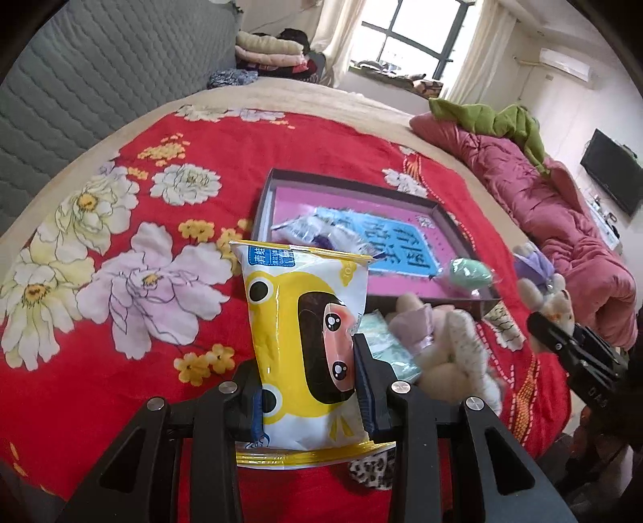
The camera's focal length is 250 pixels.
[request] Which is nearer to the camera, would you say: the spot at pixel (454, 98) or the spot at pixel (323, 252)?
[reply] spot at pixel (323, 252)
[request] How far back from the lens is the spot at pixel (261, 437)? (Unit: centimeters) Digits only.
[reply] 7.5
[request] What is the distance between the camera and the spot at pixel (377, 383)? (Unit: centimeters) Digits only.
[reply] 8.2
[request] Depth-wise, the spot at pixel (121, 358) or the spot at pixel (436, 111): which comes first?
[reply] spot at pixel (121, 358)
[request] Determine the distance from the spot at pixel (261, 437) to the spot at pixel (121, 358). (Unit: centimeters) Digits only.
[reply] 15.6
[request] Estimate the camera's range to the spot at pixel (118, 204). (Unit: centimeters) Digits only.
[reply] 23.1
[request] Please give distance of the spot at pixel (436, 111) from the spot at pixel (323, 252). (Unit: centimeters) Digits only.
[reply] 112.6
